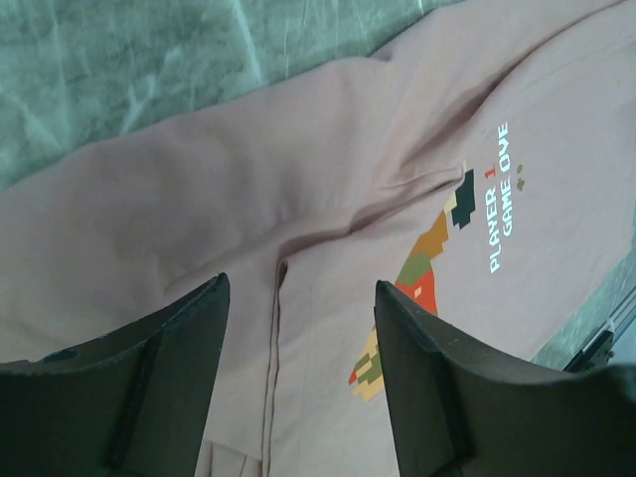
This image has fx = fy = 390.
The cloth at pixel (482, 133) sits 0.177 m from the gripper's fingertips.
